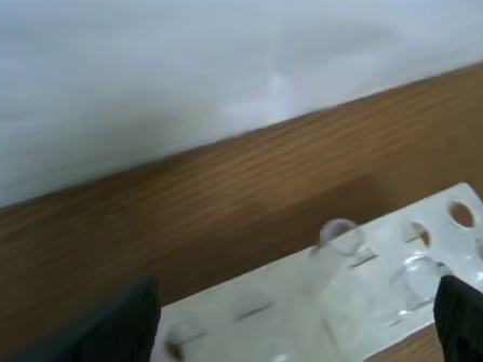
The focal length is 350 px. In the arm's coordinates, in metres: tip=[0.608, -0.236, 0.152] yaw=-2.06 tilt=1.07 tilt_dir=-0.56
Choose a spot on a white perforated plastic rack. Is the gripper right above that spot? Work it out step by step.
White perforated plastic rack: at (330, 304)
Where the gripper would land: (285, 334)
Gap right in the image ≈ 0.019 m
Gap up in the image ≈ 0.013 m
Image right, in the arm's axes = (cos(yaw), sin(yaw)) = (cos(-2.06), sin(-2.06)) = (-0.470, -0.883)
Image up, in the arm's axes = (-sin(yaw), cos(yaw)) = (0.883, -0.470)
Move = gap right × image right + gap up × image up = 0.019 × (-0.470, -0.883) + 0.013 × (0.883, -0.470) = (0.003, -0.023) m
New position = tip + move = (0.608, -0.236) + (0.003, -0.023) = (0.611, -0.259) m
Distance to move = √(0.003² + (-0.023)²) = 0.023 m
Lined up (within 0.02 m)? 0.023 ≥ 0.02, so no
